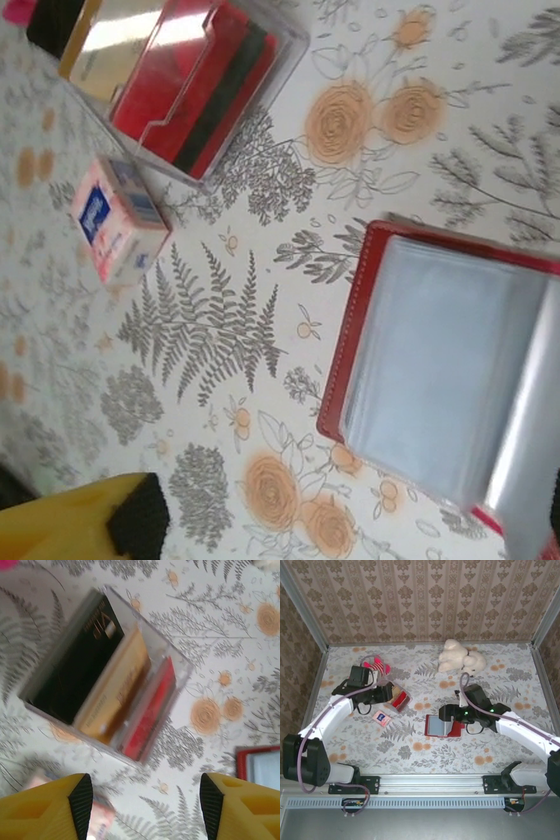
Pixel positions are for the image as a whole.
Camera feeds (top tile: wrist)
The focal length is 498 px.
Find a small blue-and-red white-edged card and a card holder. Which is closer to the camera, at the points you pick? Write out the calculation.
Small blue-and-red white-edged card: at (114, 223), depth ≈ 30.7 cm
Card holder: at (453, 369), depth ≈ 19.5 cm
Compare the depths: 19.5 < 30.7
Answer: card holder
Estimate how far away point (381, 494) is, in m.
0.226
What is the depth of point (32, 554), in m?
0.062
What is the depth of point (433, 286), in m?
0.198
